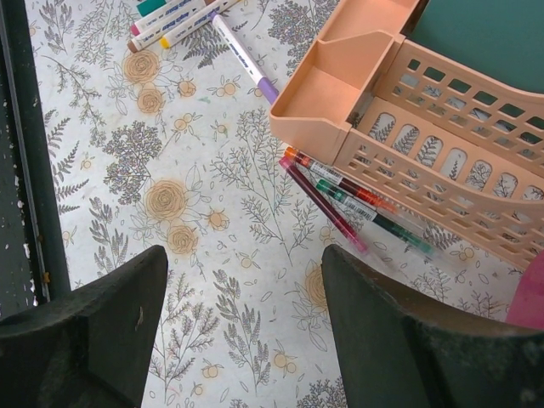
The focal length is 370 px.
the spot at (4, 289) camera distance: 33.2 cm.
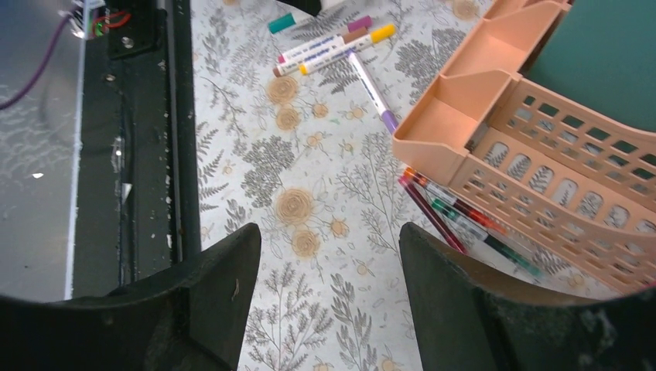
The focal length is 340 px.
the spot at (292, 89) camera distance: 40.2 cm.
